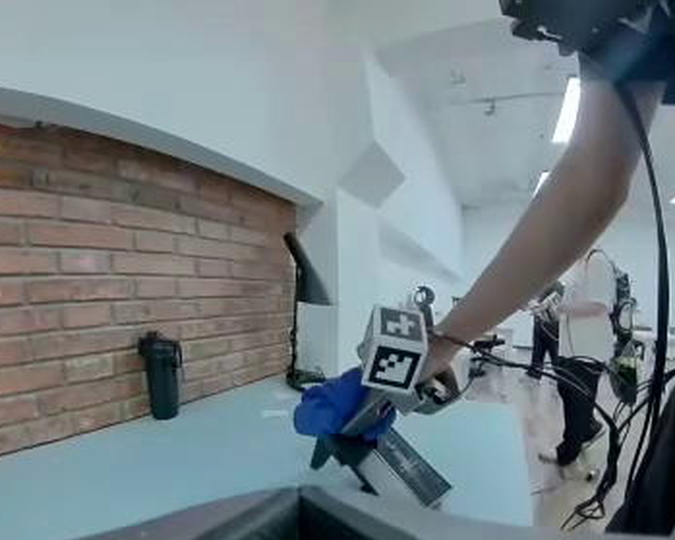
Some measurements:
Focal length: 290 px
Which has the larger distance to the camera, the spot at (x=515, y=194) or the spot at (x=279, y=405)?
the spot at (x=515, y=194)
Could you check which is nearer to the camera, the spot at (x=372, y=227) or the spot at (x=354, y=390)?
the spot at (x=354, y=390)
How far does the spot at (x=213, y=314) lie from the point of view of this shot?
about 80.2cm
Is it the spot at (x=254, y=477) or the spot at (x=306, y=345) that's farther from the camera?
the spot at (x=306, y=345)
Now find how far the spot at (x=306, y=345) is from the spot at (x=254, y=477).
about 75.8cm
